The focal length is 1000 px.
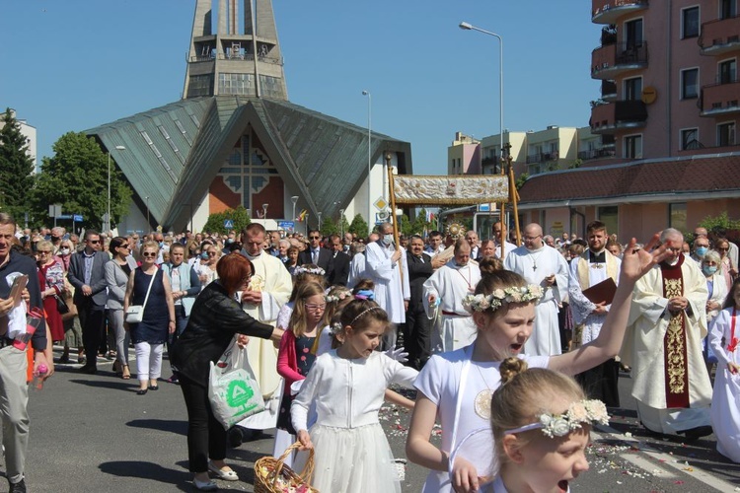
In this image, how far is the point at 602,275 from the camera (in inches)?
434

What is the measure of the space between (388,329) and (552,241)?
14.0 meters

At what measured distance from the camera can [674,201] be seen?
37.0 m

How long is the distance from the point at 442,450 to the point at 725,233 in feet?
64.8

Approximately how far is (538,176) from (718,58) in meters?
8.97

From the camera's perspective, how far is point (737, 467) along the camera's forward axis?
7789 mm

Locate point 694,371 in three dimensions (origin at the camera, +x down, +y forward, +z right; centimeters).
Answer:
(117, 939, 305)

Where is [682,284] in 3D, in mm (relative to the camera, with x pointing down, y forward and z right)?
(362, 9508, 2973)

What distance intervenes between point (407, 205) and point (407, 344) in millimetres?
2082

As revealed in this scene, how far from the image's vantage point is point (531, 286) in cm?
378

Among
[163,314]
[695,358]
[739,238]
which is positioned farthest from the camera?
[739,238]

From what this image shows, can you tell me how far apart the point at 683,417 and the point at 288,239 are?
11075 millimetres

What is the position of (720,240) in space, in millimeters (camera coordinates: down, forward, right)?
(-98, 15250, 5356)

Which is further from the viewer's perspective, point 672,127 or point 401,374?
point 672,127

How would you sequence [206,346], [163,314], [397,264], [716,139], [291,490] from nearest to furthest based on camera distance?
[291,490]
[206,346]
[163,314]
[397,264]
[716,139]

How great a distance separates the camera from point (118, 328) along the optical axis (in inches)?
517

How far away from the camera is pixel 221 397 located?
6855 mm

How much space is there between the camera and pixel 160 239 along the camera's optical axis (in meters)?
25.4

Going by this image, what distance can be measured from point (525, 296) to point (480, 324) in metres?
0.21

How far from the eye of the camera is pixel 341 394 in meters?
5.38

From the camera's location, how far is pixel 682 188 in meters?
36.1

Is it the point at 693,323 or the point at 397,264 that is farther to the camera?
the point at 397,264

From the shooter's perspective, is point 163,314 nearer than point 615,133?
Yes
